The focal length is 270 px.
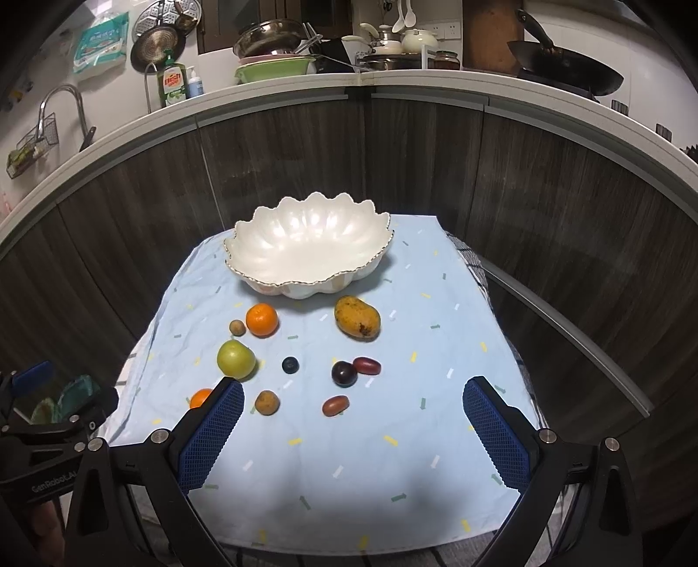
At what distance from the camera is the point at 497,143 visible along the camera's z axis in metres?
0.37

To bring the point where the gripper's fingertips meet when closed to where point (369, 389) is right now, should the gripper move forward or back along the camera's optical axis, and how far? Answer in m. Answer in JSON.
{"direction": "forward", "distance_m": 0.161}

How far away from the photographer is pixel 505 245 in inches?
18.33

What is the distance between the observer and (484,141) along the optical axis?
1.279 feet

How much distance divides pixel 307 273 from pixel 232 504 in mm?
353

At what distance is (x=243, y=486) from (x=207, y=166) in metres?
0.61

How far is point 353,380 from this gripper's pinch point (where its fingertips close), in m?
0.17

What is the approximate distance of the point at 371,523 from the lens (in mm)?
182

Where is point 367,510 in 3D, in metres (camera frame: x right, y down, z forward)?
(0.013, 0.194, 0.192)

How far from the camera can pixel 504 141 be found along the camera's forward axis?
1.166 feet

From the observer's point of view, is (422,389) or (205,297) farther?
(205,297)

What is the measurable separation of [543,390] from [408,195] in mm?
591

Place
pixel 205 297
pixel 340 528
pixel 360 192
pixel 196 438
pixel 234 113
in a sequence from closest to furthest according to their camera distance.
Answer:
pixel 196 438 → pixel 340 528 → pixel 205 297 → pixel 234 113 → pixel 360 192

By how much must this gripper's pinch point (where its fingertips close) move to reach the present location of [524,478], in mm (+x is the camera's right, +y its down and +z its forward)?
(49, 16, -75)

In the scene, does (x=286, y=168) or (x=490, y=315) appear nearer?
(x=490, y=315)

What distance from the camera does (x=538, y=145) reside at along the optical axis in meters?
0.30

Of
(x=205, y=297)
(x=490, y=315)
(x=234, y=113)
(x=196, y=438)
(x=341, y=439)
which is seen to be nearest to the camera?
(x=196, y=438)

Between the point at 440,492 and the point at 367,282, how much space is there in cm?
31.2

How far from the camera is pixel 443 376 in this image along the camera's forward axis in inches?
11.61

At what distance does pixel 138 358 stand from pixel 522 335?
0.73 meters

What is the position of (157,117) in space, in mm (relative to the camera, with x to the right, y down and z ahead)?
(-399, -373, 339)

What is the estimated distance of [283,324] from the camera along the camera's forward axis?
14.48 inches

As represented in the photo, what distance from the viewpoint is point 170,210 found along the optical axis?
497 mm

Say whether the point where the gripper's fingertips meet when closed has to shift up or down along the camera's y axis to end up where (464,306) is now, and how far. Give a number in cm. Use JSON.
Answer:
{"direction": "up", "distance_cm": 2.7}

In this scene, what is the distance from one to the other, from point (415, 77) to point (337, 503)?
0.70 m

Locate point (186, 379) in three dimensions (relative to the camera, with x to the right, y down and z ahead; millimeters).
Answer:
(-222, 105, 297)

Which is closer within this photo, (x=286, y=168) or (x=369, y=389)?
(x=369, y=389)
